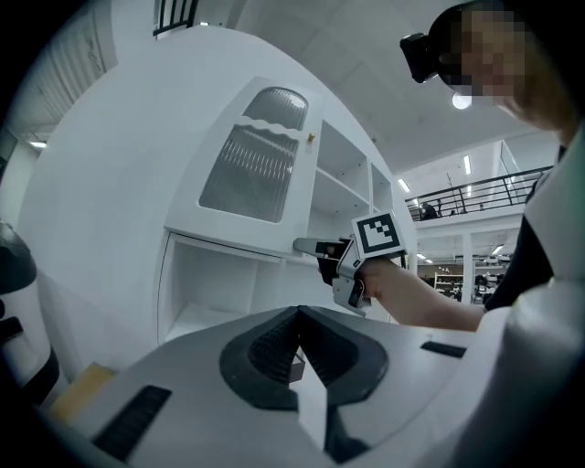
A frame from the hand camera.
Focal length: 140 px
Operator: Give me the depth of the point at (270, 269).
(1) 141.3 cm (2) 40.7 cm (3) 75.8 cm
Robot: (2) 40.7 cm
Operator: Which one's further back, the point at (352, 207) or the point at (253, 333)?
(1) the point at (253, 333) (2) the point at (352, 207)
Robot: (2) the point at (352, 207)
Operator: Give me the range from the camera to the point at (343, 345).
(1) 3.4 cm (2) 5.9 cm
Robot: (2) 5.9 cm
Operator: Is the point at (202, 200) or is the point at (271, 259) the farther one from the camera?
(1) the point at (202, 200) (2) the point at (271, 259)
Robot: (2) the point at (271, 259)
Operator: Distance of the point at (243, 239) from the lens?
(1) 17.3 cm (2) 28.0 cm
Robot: (2) 28.0 cm
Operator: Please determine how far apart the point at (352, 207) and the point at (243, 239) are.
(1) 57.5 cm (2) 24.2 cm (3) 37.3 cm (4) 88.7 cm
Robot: (1) 57.5 cm
